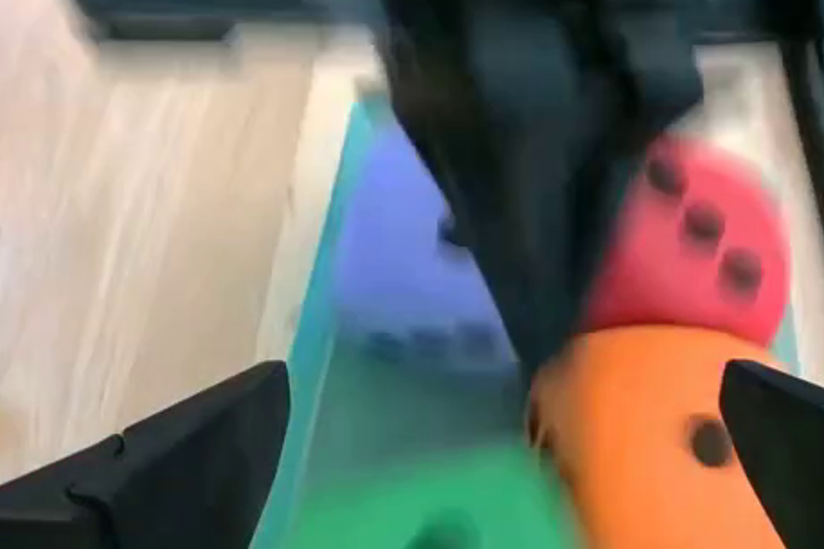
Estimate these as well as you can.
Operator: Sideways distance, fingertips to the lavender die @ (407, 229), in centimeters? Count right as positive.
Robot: -2.5
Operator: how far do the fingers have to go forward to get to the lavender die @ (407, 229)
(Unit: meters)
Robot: 0.100
